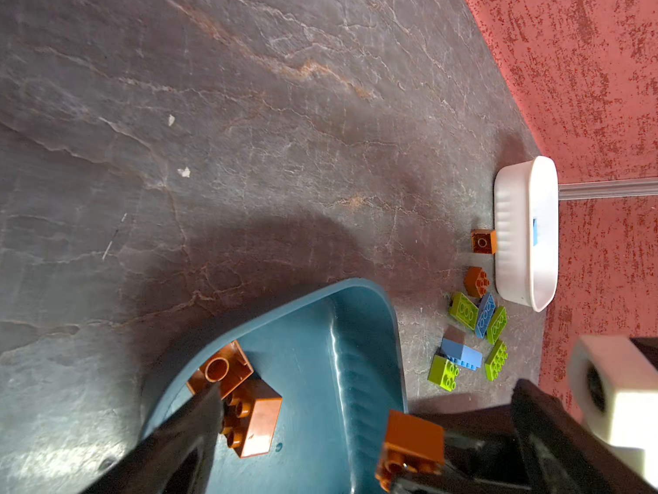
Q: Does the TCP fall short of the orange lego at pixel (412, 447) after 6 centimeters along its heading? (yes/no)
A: No.
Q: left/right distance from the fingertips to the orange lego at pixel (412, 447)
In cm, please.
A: 2.5 centimeters right.
